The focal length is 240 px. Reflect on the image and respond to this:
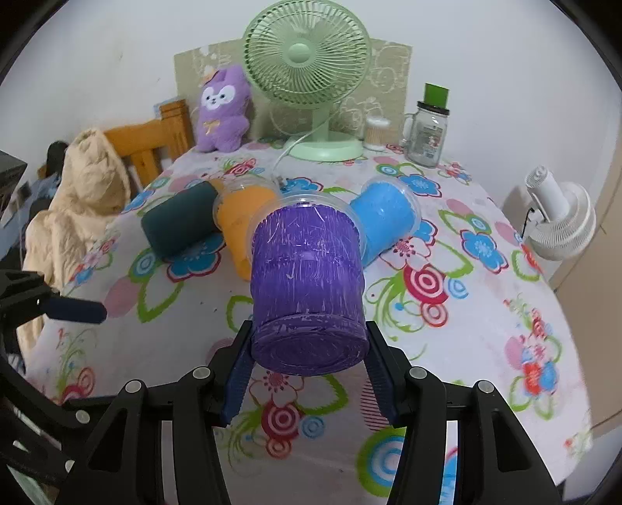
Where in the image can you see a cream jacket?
(78,202)

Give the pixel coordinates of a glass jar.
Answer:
(428, 132)

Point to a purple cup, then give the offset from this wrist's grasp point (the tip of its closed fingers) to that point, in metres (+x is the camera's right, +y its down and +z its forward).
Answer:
[307,284], offset (-0.002, -0.029, -0.033)

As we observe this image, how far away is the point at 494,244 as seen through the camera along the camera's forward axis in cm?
27.4

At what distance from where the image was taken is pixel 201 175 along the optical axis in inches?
15.91

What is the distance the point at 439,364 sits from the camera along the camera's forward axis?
0.166 metres

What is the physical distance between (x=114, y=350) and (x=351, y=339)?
0.225 metres

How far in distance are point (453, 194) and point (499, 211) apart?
107mm

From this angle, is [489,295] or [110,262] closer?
[489,295]

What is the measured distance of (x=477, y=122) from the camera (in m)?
0.448

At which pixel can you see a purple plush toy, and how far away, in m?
[222,109], 0.424 m

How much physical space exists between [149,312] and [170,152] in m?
0.552

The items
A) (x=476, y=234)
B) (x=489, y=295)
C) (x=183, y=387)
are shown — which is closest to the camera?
(x=183, y=387)

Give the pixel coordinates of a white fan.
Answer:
[560,222]

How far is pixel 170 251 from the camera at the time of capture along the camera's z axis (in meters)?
0.239

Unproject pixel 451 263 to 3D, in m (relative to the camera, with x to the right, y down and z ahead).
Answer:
(0.166, -0.001, 0.245)

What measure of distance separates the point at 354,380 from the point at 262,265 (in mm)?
114

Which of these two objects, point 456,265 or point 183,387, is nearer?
point 183,387

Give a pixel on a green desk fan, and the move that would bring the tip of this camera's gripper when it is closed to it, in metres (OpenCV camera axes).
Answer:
[311, 86], offset (0.003, -0.324, 0.177)

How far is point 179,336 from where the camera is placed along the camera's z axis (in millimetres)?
183

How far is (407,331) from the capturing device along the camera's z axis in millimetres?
189

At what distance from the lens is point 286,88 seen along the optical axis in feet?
1.037

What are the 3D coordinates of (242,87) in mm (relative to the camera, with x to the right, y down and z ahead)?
(-150, -400, 418)
